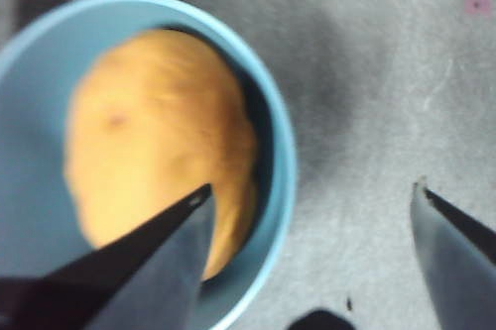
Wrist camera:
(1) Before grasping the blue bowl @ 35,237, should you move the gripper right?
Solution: no
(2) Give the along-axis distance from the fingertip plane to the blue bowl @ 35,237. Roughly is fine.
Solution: Something like 0.03 metres.
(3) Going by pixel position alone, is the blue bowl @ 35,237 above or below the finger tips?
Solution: The blue bowl @ 35,237 appears below the finger tips in the camera image.
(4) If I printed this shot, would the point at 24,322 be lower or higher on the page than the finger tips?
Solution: The point at 24,322 is lower in the shot.
